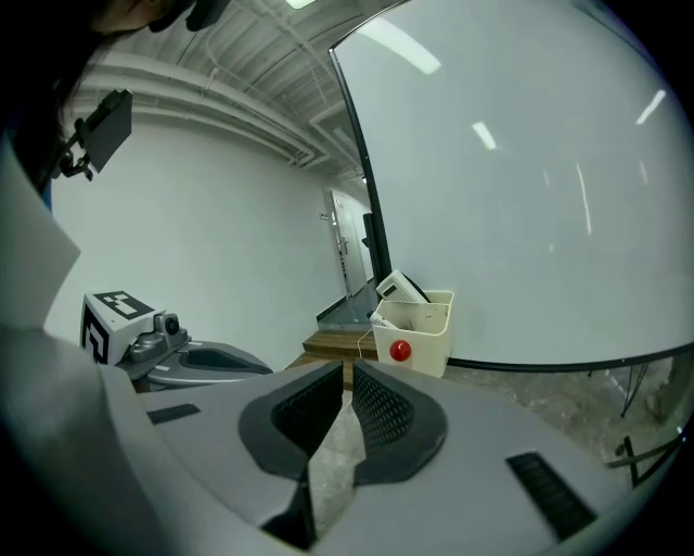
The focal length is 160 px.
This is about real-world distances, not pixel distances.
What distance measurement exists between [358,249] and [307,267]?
165.3cm

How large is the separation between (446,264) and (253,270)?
150.9 cm

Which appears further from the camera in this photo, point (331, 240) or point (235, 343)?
point (331, 240)

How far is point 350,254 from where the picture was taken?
3105 mm

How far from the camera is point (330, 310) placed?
2345 mm

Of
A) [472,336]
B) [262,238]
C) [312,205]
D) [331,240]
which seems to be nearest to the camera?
[472,336]

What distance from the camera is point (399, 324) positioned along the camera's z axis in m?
0.279

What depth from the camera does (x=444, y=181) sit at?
22.0 centimetres

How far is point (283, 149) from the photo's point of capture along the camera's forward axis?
1643mm

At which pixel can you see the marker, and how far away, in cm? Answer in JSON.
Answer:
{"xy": [384, 320], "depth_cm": 25.0}

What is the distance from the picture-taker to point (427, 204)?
0.248m

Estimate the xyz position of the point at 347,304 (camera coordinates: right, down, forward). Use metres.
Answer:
(-0.022, 0.414, 2.611)

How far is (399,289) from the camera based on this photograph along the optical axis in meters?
0.265

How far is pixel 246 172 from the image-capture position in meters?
1.316

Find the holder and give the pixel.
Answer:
(426, 331)

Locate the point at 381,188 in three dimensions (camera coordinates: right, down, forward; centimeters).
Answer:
(6.3, -17.7, 29.4)

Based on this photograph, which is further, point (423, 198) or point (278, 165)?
point (278, 165)

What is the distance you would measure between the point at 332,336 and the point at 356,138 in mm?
1843

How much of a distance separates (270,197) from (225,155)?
630mm
